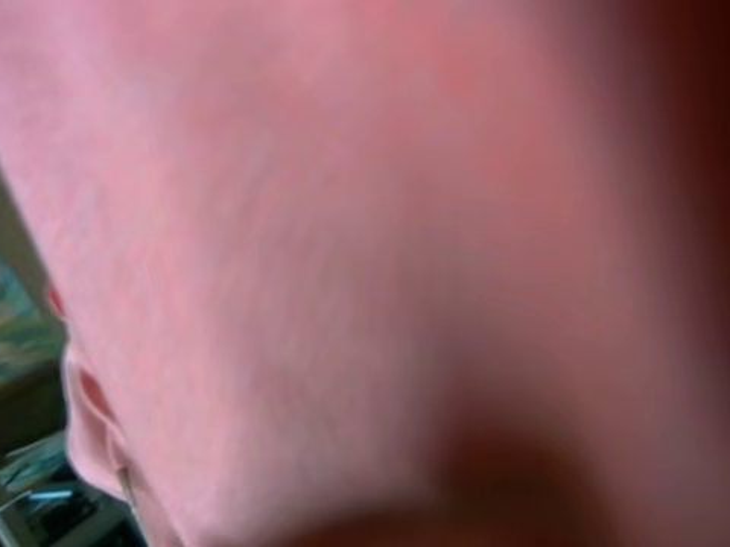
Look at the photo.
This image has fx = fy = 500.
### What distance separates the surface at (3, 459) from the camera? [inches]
47.4 inches

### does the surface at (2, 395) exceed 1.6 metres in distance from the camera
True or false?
false

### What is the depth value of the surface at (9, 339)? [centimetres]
96.2 centimetres

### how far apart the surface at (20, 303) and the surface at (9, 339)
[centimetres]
15.6 centimetres

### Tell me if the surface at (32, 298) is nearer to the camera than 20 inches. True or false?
true

